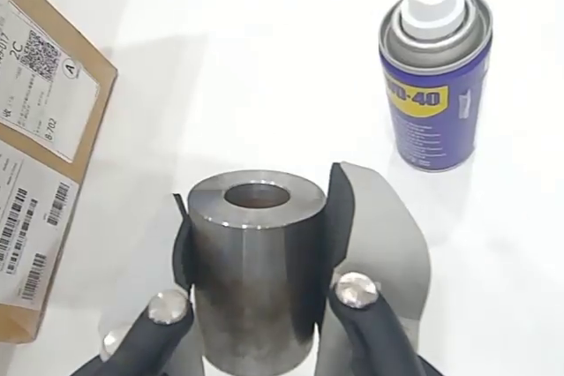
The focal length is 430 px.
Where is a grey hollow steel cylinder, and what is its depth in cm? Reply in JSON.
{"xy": [253, 280], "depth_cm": 9.7}
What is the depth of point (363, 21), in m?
0.298
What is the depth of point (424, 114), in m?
0.194
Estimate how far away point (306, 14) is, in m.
0.319
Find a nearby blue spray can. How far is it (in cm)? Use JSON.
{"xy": [437, 86], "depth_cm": 17.3}
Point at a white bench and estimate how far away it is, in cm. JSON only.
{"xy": [560, 333], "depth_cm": 19.1}
